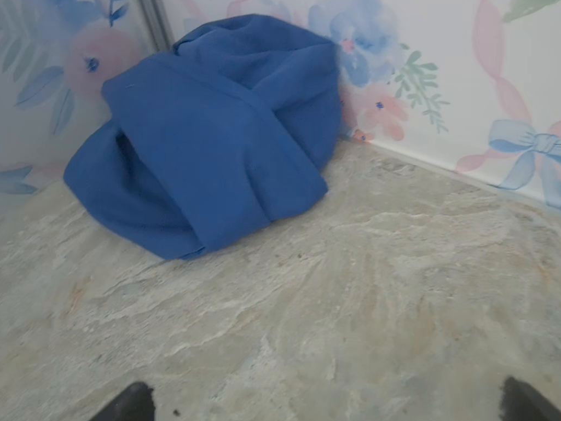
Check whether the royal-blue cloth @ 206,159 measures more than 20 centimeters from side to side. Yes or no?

Yes

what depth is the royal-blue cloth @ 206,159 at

About 46.4 centimeters

